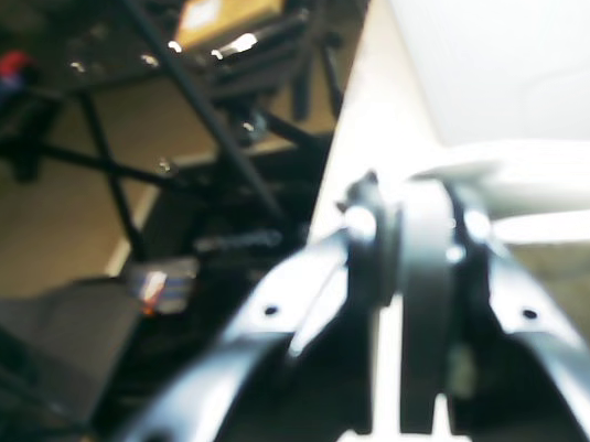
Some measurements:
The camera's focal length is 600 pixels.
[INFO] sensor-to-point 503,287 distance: 3.4in
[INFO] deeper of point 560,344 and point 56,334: point 56,334
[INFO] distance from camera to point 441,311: 3.6in
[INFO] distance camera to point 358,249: 3.9in
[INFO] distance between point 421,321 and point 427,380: 0.4in
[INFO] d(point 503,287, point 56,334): 28.3in
